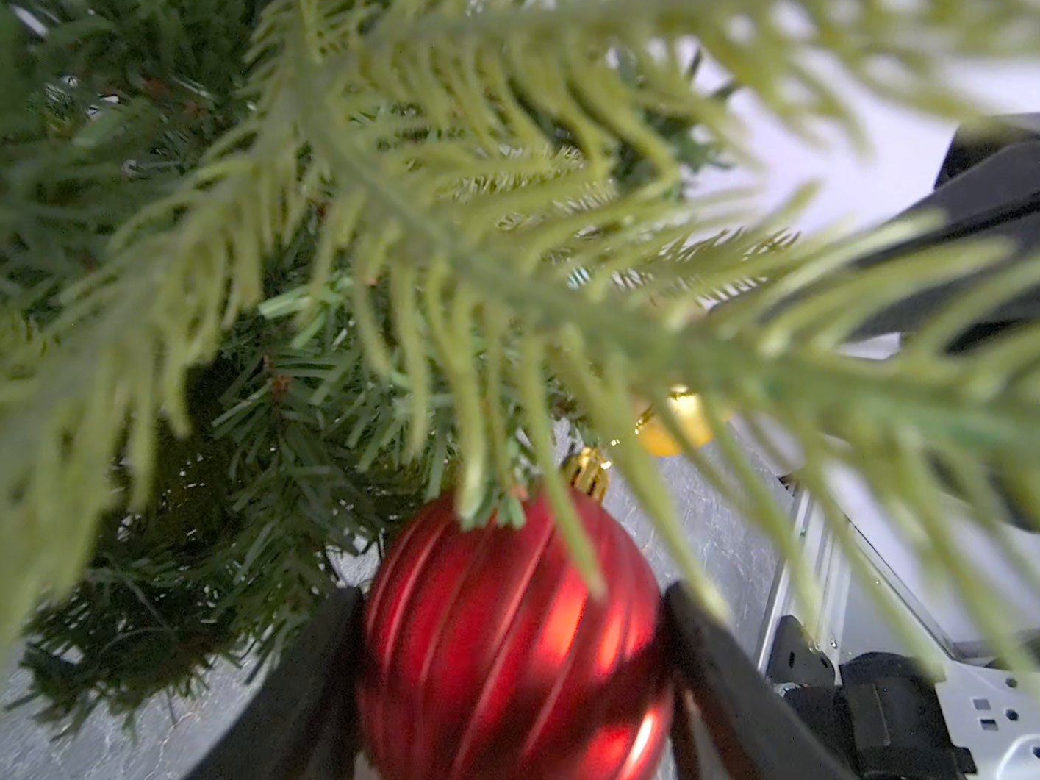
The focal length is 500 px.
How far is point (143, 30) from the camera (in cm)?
8.1
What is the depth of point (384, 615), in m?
0.070
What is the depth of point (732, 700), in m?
0.066
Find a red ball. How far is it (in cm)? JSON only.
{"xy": [517, 679], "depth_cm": 6.3}
